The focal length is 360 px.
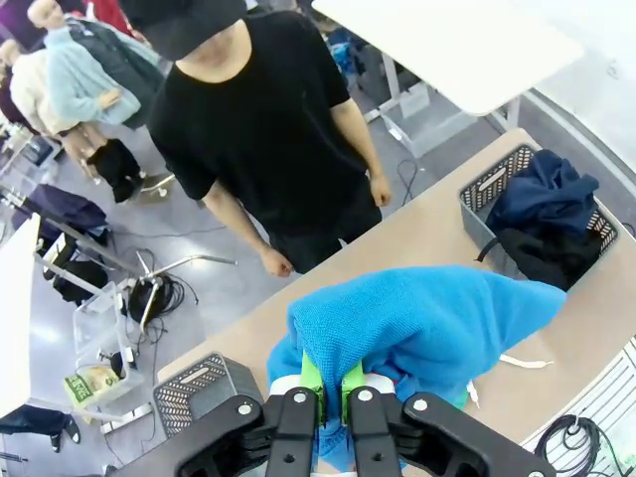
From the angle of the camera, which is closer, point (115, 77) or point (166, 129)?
point (166, 129)

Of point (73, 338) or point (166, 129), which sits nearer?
point (166, 129)

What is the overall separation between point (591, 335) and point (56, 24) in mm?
2203

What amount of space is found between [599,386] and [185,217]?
2.484 meters

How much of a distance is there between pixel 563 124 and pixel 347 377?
2.298 meters

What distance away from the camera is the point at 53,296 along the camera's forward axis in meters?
2.827

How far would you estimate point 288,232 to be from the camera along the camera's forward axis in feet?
3.218

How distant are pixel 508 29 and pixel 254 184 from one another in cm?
108.0

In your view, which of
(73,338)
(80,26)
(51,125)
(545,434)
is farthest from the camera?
(73,338)

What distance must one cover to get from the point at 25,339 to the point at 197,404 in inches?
45.52

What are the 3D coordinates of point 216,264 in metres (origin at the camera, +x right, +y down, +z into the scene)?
(-0.616, 0.146, 2.146)

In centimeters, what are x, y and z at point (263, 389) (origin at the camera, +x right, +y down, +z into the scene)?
(-12.2, 33.8, 77.3)

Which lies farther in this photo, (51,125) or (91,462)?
(51,125)

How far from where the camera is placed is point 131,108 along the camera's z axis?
1650mm

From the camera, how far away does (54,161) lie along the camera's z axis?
4169 millimetres

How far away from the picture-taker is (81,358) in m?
2.053

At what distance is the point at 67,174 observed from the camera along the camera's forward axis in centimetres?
376.3

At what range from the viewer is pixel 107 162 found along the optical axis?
2.609m

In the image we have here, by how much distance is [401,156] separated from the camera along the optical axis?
2024 millimetres

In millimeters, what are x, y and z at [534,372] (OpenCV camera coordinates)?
(426, 258, 588)

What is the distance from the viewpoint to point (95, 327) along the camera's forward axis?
7.638ft

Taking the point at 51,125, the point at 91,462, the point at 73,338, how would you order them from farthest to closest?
the point at 73,338
the point at 51,125
the point at 91,462

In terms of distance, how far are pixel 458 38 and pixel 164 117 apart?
1.038 metres
